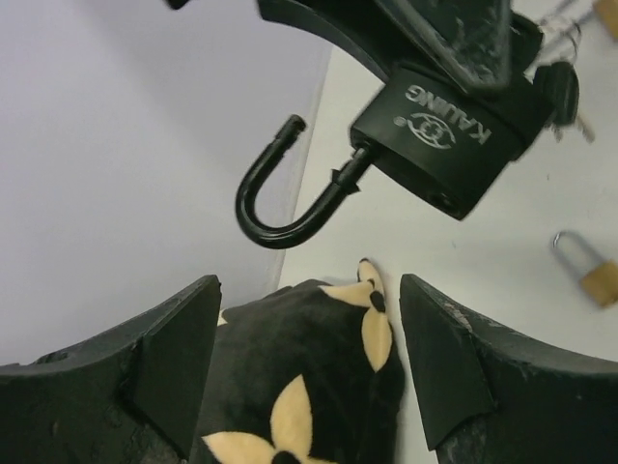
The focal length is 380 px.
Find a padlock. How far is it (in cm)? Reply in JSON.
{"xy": [597, 275], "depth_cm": 29.6}
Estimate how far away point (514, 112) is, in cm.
12.2
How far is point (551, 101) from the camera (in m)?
0.125
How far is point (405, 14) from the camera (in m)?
0.125
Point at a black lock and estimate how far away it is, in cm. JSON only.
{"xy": [442, 142], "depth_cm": 12.2}
